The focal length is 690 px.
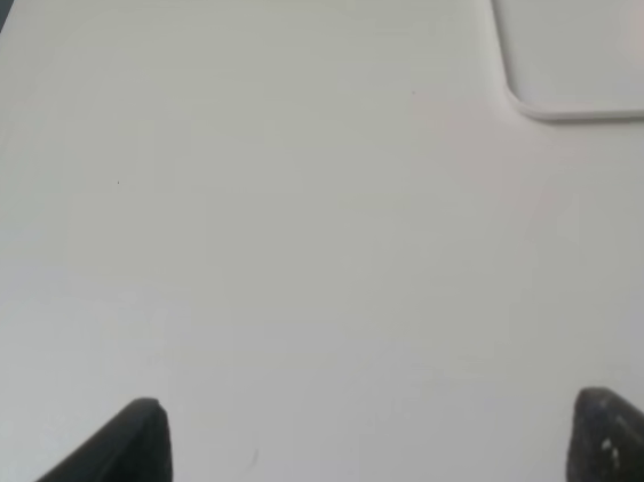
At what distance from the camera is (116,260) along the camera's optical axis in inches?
18.25

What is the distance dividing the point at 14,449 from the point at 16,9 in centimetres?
40.5

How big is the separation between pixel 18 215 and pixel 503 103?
363mm

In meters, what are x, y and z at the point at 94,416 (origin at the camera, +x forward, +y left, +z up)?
(0.401, 0.129, -0.100)

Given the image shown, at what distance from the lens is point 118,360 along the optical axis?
421 mm

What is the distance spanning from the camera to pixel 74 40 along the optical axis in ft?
1.958

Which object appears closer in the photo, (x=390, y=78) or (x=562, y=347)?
(x=562, y=347)

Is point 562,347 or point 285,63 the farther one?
point 285,63

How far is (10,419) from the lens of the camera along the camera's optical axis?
0.402 meters

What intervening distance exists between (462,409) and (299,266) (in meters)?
0.139

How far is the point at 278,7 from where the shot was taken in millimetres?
617

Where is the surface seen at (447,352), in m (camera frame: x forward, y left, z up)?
(0.414, -0.076, -0.067)

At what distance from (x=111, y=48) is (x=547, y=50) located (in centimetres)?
36.0

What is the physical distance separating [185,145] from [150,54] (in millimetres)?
110

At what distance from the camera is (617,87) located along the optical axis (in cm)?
54.2

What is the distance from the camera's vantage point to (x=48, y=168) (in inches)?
20.22

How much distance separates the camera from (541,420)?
0.386m

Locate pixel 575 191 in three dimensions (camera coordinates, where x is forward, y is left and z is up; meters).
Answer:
(0.482, -0.177, 0.035)

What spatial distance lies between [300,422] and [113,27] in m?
0.391

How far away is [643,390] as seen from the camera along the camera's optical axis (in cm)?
39.4
